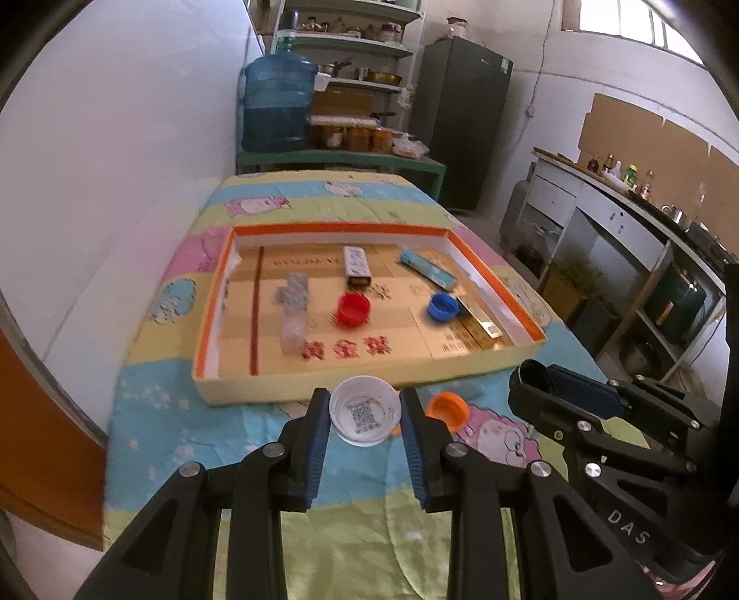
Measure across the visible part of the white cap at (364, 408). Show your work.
Actual size ≈ 3.1 cm
Edge pixels: (364, 375), (364, 446)
Size in pixels = 446 - 375 = 71 px
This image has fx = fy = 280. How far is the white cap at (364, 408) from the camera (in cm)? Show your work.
Depth = focal length * actual size / size in pixels = 280 * 3.1 / 71 = 12.2 cm
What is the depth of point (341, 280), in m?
0.294
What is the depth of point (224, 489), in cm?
6.4
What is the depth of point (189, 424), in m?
0.160
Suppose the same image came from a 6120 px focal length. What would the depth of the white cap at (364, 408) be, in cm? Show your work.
Depth = focal length * actual size / size in pixels = 6120 * 3.1 / 71 = 267.2 cm
